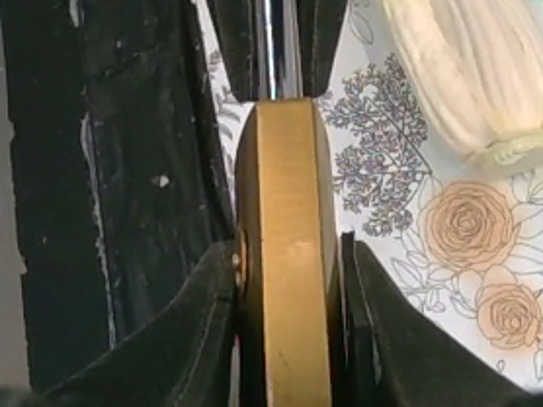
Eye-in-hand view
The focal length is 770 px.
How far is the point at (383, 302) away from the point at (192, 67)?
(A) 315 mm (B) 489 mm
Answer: A
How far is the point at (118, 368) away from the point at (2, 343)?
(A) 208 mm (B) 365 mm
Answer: B
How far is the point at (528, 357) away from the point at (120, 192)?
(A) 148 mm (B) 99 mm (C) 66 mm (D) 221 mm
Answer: D
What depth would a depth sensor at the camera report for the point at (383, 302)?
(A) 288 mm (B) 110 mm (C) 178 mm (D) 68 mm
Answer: B
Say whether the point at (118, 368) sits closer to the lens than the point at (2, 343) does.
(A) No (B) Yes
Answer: B
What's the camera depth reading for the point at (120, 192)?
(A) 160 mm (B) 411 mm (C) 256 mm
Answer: B
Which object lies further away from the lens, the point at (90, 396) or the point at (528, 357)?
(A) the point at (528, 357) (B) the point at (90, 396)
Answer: A
